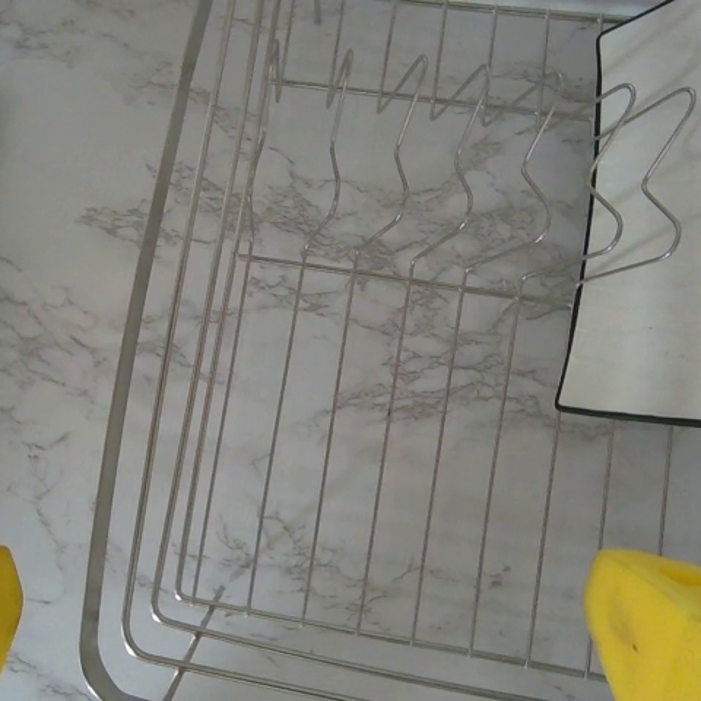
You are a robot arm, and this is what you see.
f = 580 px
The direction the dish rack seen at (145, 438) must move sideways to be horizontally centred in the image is right.
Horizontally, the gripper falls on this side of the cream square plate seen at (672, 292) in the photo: left
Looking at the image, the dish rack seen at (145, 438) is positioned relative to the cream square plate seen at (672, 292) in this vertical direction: down.
